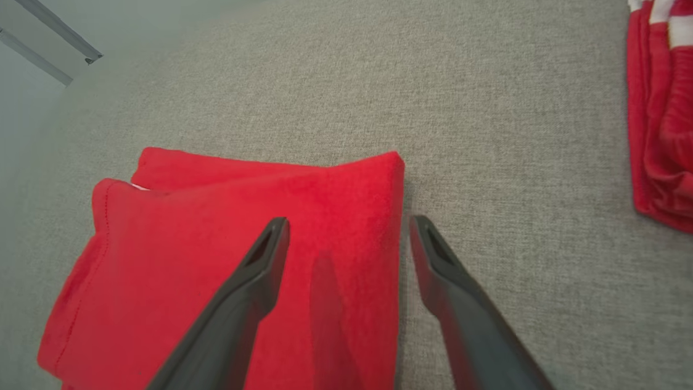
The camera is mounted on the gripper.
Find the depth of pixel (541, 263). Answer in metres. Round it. about 0.13 metres
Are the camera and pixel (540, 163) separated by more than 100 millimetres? yep
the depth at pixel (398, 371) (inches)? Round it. about 5 inches
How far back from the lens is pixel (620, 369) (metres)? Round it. about 0.11 metres
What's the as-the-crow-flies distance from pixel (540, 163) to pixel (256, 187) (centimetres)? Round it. about 15 centimetres
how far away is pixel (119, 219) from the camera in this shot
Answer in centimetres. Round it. about 22 centimetres
